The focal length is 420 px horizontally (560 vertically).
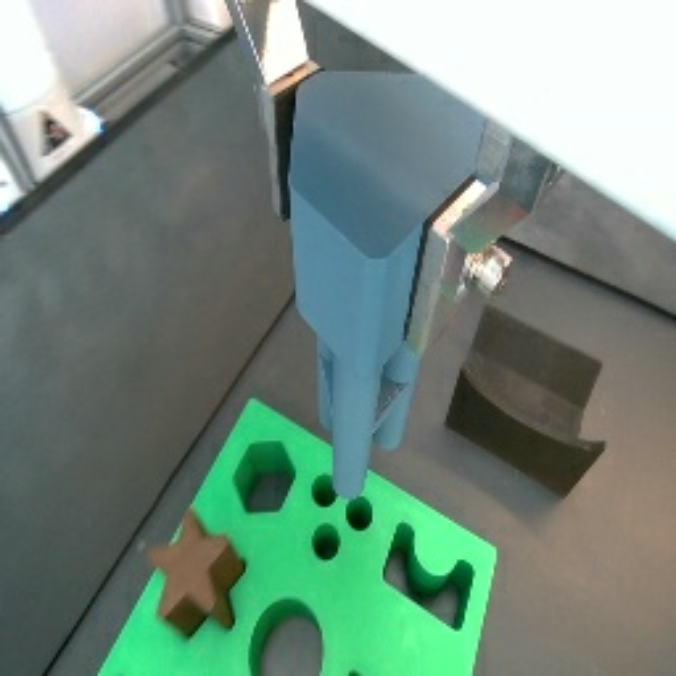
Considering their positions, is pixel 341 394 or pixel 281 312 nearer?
pixel 341 394

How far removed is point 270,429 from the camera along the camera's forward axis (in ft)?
1.208

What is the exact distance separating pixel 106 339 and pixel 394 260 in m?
0.330

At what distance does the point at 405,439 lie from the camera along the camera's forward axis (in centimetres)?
41.4

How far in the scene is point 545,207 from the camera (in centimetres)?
50.8

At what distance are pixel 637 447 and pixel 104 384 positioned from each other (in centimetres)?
50.6

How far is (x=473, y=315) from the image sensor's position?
19.05 inches

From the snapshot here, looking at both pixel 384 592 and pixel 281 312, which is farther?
pixel 281 312

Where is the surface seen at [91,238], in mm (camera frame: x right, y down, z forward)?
(-213, -68, 367)

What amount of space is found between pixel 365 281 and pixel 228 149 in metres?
0.384

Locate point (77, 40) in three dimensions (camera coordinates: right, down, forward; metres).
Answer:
(-0.507, -0.453, 0.824)

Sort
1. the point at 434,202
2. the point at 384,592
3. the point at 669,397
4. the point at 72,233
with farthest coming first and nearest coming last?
the point at 669,397, the point at 72,233, the point at 384,592, the point at 434,202

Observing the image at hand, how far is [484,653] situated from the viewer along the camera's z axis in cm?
32.6

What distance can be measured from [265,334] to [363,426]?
29.9cm

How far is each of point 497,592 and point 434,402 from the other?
0.144 meters

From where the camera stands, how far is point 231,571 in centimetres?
29.5

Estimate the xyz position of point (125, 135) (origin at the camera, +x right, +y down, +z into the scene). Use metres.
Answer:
(-0.195, -0.147, 0.391)

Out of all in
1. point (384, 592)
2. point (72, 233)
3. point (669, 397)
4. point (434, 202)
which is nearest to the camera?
point (434, 202)

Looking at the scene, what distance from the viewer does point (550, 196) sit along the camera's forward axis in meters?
0.506

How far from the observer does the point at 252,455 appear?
1.225 feet

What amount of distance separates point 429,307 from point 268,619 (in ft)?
0.839

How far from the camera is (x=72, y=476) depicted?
34.5 cm

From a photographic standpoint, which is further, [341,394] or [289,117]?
[341,394]
